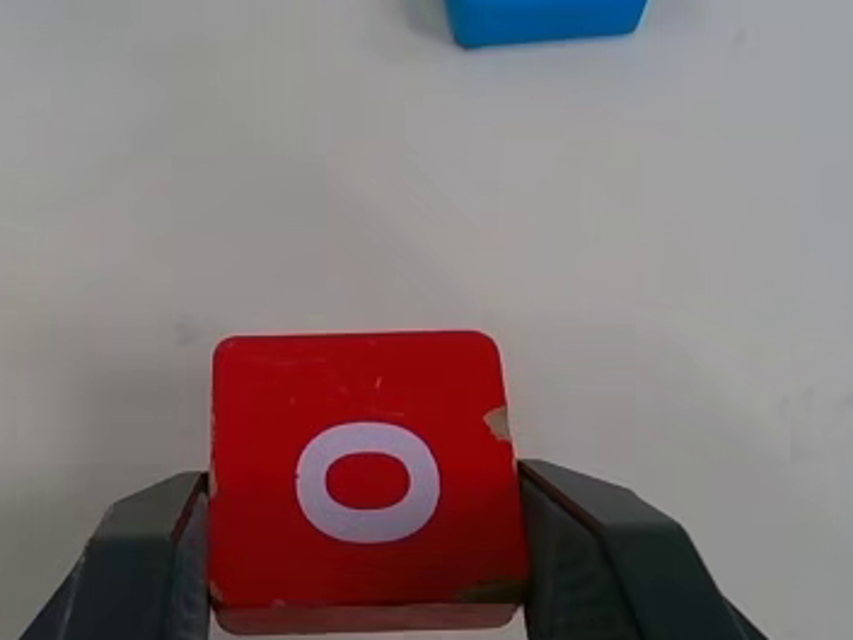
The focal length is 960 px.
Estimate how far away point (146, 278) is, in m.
0.146
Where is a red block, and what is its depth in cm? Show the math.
Pixel: (366, 484)
Endpoints: (210, 486), (515, 477)
Apparent size = sqrt((515 - 210)^2 + (486 - 477)^2) = 305 px
Real size ≈ 3.1 cm
Distance from the camera = focal length * real size / apparent size = 960 * 3.1 / 305 = 9.8 cm
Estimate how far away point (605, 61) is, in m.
0.164
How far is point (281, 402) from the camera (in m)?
0.104
